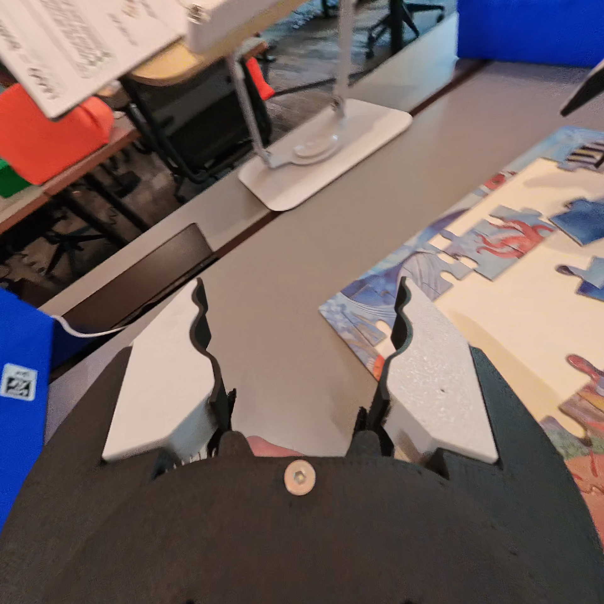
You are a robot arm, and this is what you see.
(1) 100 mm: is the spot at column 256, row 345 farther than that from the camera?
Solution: yep
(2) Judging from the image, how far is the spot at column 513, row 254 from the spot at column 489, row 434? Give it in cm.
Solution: About 20.0 cm.
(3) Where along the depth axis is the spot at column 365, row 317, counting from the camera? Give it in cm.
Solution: Maybe 21.5 cm.
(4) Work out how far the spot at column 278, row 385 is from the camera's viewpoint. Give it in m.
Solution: Maybe 0.209 m.
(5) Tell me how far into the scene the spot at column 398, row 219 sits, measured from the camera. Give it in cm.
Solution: 25.7 cm or so.
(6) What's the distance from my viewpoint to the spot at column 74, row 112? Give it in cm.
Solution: 102.0 cm from the camera.
